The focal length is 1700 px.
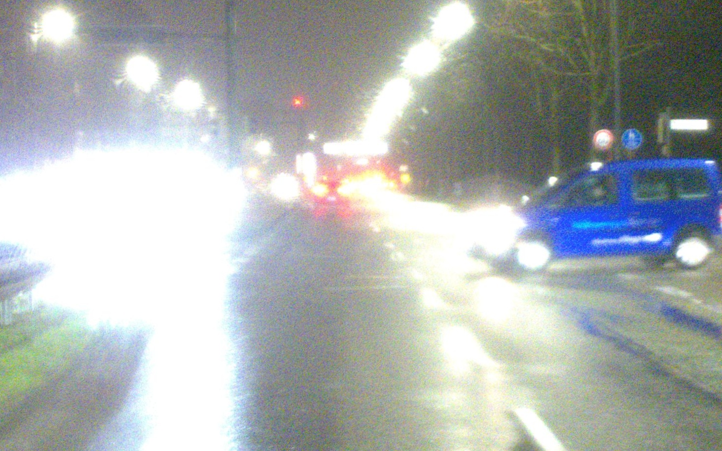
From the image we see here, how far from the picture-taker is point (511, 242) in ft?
90.3

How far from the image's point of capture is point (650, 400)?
12.3m

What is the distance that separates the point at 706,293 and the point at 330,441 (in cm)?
1291

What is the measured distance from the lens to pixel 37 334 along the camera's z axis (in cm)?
1408

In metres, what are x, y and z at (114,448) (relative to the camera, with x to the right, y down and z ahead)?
(-1.46, 1.32, 10.09)

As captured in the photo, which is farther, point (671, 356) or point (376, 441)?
point (671, 356)

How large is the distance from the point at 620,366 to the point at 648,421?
312cm

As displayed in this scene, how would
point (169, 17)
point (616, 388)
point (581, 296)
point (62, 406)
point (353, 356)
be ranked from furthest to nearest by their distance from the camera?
point (169, 17) > point (581, 296) > point (353, 356) > point (616, 388) > point (62, 406)

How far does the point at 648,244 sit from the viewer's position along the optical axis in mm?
27213

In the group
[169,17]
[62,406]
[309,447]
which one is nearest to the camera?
[309,447]

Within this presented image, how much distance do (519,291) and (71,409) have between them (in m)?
11.6

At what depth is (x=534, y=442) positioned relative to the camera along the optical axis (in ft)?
34.1

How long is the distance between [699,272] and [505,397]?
15.7 metres

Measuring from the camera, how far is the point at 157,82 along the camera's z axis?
4185 cm

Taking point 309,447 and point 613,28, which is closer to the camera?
point 309,447

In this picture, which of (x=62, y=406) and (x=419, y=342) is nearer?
(x=62, y=406)

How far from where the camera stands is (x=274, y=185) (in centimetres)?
4227

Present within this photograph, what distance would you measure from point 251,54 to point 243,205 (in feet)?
16.9

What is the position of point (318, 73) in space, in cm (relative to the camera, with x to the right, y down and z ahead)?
(-106, -376, 4215)

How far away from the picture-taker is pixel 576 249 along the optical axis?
88.5ft

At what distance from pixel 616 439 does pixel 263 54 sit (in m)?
32.4

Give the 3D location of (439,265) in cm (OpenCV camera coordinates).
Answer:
(137, 70, 2970)

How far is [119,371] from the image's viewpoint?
13599 mm
